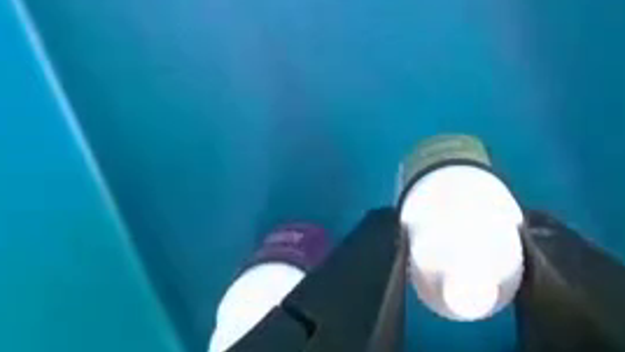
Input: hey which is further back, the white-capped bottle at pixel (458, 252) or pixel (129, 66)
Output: pixel (129, 66)
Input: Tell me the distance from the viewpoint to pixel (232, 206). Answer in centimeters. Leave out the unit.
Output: 15.7
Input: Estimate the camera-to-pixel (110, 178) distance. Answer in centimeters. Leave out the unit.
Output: 16.0
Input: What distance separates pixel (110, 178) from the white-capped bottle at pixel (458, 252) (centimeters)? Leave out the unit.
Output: 8.9
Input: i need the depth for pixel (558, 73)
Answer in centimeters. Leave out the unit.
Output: 14.1
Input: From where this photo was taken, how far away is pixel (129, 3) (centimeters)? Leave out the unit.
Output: 15.1
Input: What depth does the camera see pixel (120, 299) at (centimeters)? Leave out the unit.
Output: 15.6
